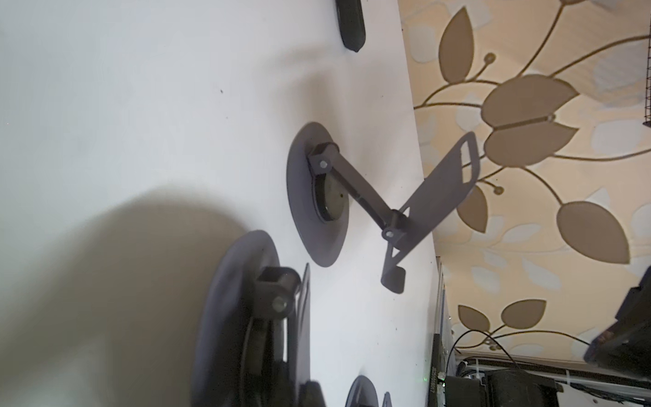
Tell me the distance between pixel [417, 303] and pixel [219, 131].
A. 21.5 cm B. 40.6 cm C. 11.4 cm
B
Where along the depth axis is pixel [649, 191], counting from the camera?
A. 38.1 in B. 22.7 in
B
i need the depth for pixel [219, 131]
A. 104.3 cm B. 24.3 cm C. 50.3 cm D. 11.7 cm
D
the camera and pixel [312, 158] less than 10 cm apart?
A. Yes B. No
B
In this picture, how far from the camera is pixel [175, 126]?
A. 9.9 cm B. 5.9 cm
A
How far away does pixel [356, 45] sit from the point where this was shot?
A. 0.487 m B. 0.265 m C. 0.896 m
B
